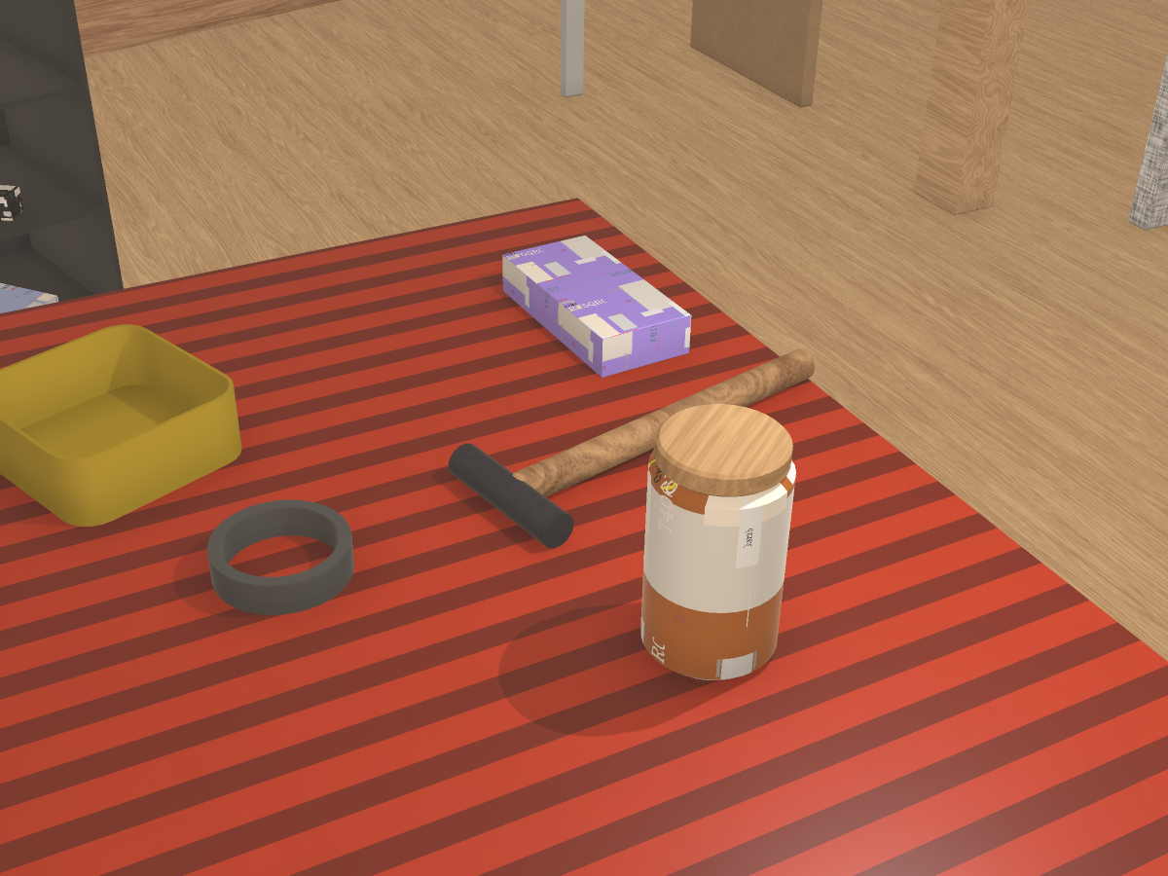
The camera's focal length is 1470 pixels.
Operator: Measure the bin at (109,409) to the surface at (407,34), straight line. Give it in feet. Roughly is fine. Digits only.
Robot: 12
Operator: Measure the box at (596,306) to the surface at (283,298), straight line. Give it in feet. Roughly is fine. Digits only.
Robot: 1
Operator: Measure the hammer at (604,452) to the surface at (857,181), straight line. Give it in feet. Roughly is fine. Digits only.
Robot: 9
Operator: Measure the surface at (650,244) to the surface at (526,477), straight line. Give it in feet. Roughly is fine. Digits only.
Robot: 8
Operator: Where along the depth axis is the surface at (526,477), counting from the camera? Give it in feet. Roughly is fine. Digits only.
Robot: 3
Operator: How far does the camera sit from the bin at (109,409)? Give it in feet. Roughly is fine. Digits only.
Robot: 4
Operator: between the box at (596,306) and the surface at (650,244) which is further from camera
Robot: surface at (650,244)
